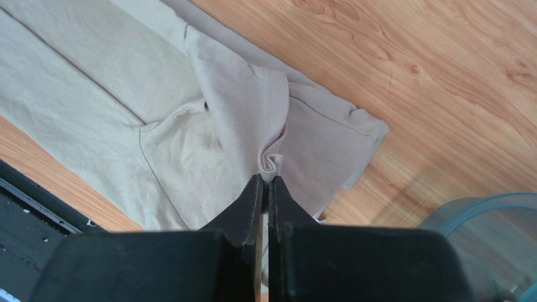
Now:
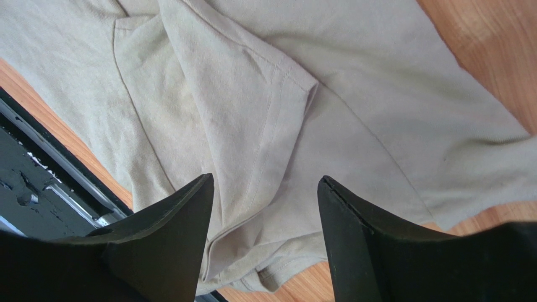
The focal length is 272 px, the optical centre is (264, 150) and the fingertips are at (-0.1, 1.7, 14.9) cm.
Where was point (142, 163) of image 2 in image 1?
[163, 209]
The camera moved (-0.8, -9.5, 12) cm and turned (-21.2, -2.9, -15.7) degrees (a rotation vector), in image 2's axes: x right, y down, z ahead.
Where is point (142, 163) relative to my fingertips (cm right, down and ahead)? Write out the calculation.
Match in image 1: (163, 209)
Lens distortion: small
Without the rotation = (163, 209) rotated by (21.2, 2.9, 15.7) degrees = (179, 81)
Parallax in y = 81 - 163 = -82 px
Pixels from centre = 81 - 150 = -69 px
Depth = (focal length × move down - pixels from centre × move ahead) / parallax = (272 × (-9.5) - (-69) × 12) / (-82) = (-2584 - (-828)) / (-82) = -1756 / (-82) = 21.4 cm
Right of the camera = (x - centre x) × depth / focal length = (142 - 264) × 21.4 / 272 = -9.6 cm
Down from the camera = (y - centre y) × depth / focal length = (163 - 150) × 21.4 / 272 = 1.0 cm
From the fingertips = (right, down, depth) - fingertips = (-9.6, 1.0, 21.4) - (-0.1, 1.7, 14.9) = (-9.5, -0.7, 6.5) cm
Between the fingers? no
